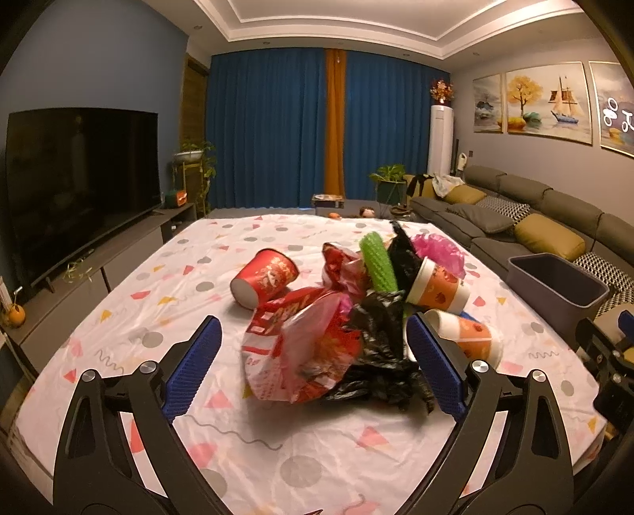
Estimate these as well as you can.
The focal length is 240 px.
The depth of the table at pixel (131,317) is 27.0 centimeters.
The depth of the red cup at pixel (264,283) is 31.0 centimeters.
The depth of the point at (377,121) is 293.9 centimeters.
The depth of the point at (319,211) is 179.5 centimeters.
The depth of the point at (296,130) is 296.3 centimeters.
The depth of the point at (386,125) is 295.9 centimeters.
